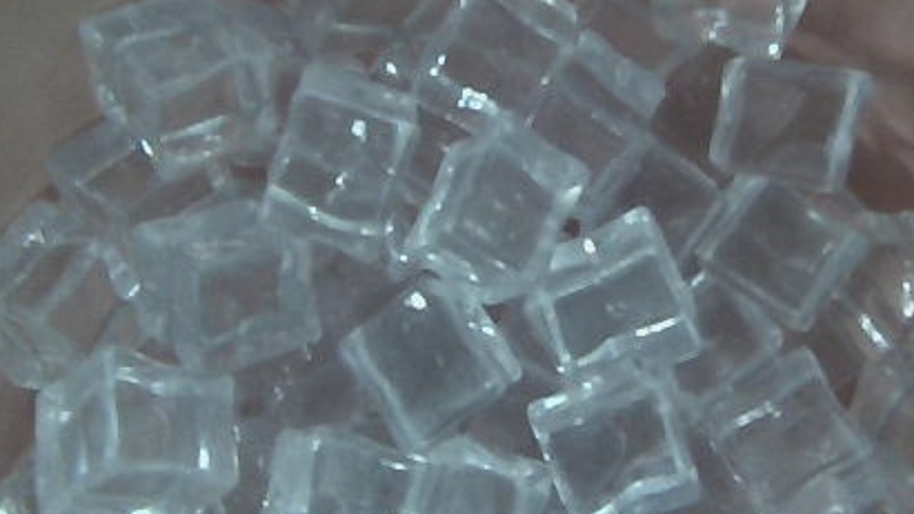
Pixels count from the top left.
| the cube at (430,359) est. width (centimetres) | 2.3 |
| true distance the cube at (430,359) to the ice at (134,432) (centimetres) | 4.7 |
| the ice at (134,432) distance to camera (centimetres) | 16.2 |
